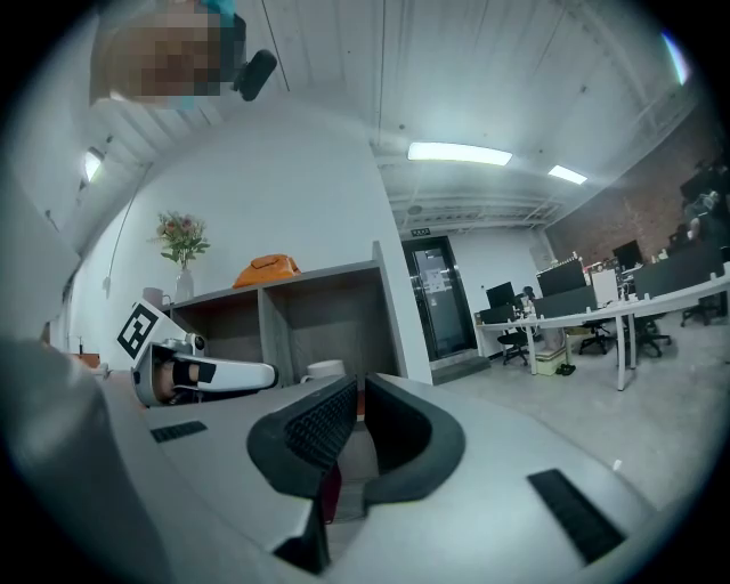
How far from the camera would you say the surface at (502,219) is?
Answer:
3.02 meters
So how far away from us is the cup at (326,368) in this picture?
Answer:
0.34 meters
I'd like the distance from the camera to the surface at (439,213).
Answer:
2.83 meters
